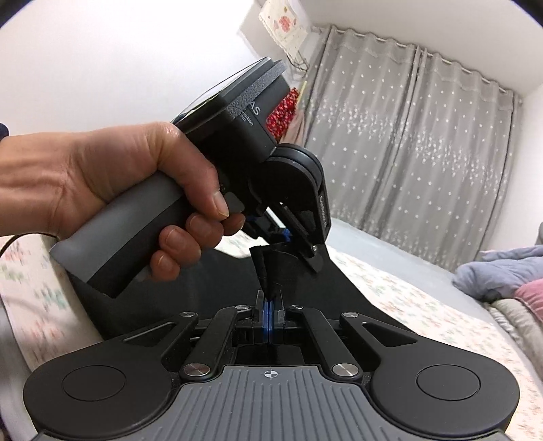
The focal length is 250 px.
What distance is the surface at 226,34 from the camera at? (Unit: m)

Roughly 1.33 metres.

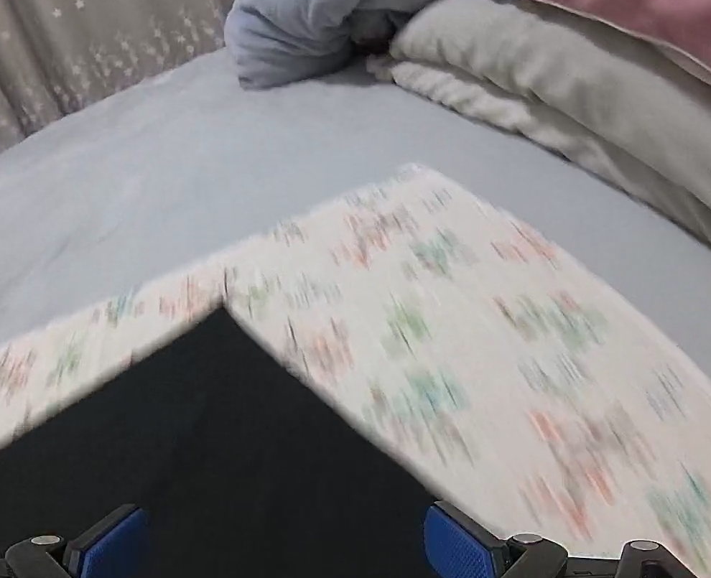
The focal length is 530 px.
What distance is the surface at 559,371 from the camera at? (Unit: m)

Roughly 0.22 metres.

